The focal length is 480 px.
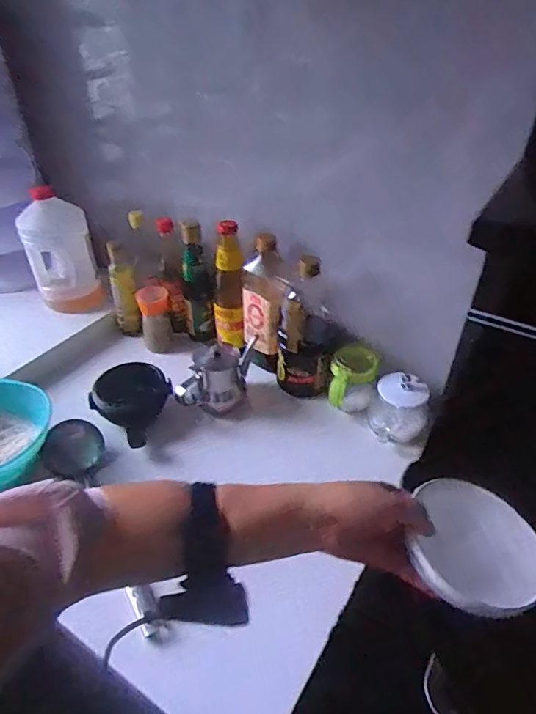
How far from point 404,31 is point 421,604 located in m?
1.284

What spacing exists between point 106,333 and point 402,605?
74.0 cm

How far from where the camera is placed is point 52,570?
341 mm

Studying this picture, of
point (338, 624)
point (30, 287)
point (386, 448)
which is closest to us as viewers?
point (338, 624)

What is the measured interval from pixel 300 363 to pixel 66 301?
0.522 meters

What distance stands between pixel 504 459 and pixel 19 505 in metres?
0.663

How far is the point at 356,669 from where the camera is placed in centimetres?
55.3

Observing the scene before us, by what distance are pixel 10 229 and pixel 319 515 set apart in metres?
0.915

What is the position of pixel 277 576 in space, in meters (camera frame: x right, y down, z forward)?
(0.012, 0.283, 0.621)

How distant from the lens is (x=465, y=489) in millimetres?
461

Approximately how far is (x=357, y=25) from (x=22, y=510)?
133.8 centimetres

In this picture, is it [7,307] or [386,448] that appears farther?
[7,307]

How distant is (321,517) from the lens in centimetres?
40.8

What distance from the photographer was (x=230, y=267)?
0.878m

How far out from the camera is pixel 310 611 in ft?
1.951

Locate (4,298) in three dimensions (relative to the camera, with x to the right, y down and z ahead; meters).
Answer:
(-0.595, -0.132, 1.092)

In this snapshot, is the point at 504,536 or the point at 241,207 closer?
the point at 504,536

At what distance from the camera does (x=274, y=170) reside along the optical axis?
1.738 metres

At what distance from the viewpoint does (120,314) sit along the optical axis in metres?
1.017

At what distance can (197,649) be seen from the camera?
1.853ft

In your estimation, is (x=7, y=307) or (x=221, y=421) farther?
(x=7, y=307)

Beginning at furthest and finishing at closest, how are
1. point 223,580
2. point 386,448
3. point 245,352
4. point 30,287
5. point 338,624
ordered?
point 30,287
point 245,352
point 386,448
point 338,624
point 223,580

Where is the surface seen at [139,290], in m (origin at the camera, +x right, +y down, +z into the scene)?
(-0.253, -0.131, 0.952)
